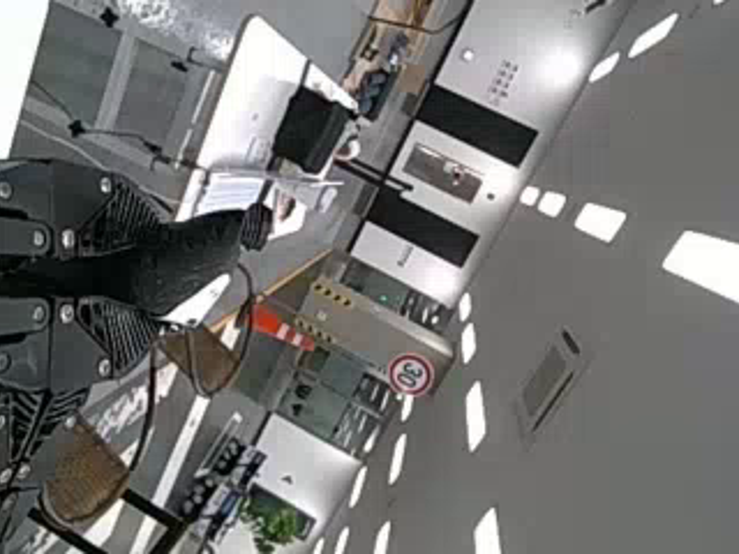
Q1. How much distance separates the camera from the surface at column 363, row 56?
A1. 171.0 inches

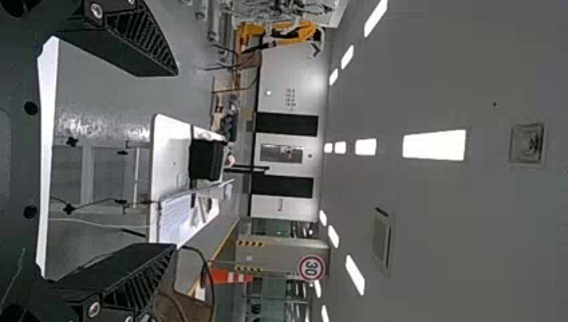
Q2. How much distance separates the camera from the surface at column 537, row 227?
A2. 67.1 inches

